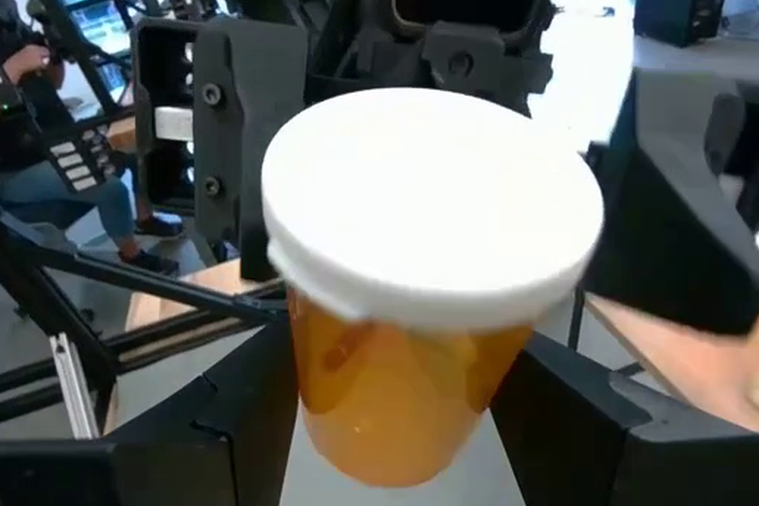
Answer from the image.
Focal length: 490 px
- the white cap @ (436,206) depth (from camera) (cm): 5.6
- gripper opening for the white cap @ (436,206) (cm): 4.0
